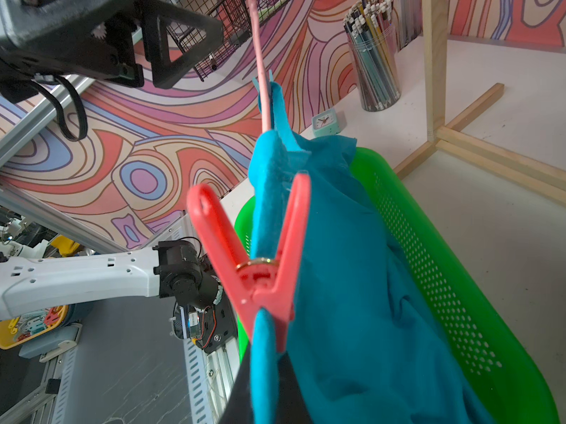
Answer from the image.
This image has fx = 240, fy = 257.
Which one's further back, pixel (270, 330) or pixel (500, 284)?
Pixel (500, 284).

Distance between pixel (500, 284) and pixel (374, 110) please
In millimeters, please.
398 millimetres.

Quick check: how far is pixel (249, 137) from pixel (35, 109) in millimeters?
446 millimetres.

Compare the depth of pixel (186, 330) and pixel (451, 385); which is closer to the camera?
Pixel (451, 385).

Would you say pixel (249, 137) is behind pixel (374, 110), depth-wise, from the camera's view? Reply YES or NO.
YES.

Now find how far pixel (270, 330) is from pixel (451, 385). In millimeters, please.
220 millimetres.

Say the depth of pixel (35, 109). In millimeters, please.
415 millimetres.

